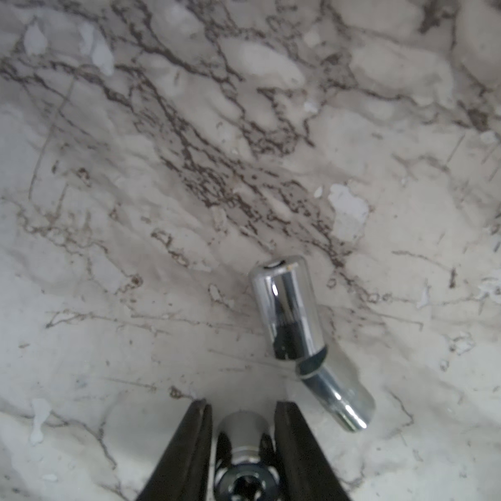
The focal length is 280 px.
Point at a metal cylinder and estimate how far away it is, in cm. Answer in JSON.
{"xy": [244, 474], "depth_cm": 7.3}
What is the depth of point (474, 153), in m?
0.091
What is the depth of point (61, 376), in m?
0.096
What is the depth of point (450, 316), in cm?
9.7
